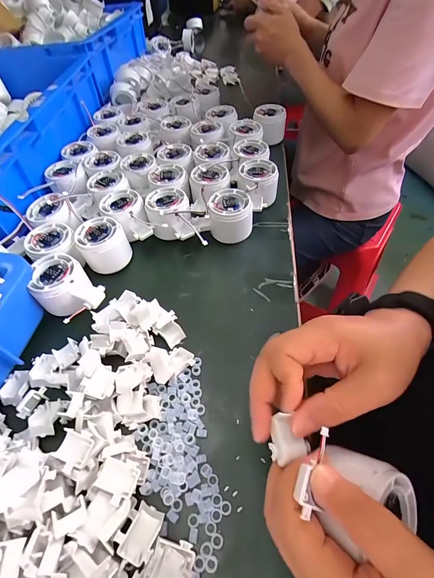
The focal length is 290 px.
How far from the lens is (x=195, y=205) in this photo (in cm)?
42.6

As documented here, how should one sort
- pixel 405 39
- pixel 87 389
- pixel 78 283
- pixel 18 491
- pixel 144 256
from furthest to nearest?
1. pixel 405 39
2. pixel 144 256
3. pixel 78 283
4. pixel 87 389
5. pixel 18 491

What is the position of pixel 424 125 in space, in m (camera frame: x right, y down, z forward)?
(0.400, -0.315, 0.562)

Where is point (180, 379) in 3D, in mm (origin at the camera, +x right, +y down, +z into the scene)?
(-35, 89, 286)

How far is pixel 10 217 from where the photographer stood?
37.1 centimetres

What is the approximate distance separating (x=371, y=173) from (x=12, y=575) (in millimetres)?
787

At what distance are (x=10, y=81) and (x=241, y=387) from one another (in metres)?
0.728

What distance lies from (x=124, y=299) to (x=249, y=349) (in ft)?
0.506

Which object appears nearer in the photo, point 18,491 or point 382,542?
point 382,542

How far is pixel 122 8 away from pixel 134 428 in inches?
38.93

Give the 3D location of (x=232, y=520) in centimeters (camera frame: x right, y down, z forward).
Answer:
(1.2, 17.7, 22.4)

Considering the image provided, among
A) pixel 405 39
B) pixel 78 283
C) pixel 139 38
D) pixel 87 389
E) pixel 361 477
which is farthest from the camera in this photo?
pixel 139 38

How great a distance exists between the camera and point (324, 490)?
158 mm

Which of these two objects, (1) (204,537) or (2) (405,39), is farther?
(2) (405,39)

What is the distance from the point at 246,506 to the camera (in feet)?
0.753

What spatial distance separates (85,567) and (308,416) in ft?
0.580

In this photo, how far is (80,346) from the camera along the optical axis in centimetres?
29.8

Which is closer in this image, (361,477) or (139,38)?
(361,477)

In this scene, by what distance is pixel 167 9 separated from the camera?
1.182m

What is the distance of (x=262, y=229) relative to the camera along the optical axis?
16.50 inches

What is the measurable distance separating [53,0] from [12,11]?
118mm

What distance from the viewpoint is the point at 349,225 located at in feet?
2.374

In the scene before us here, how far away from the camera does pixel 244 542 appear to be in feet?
0.709
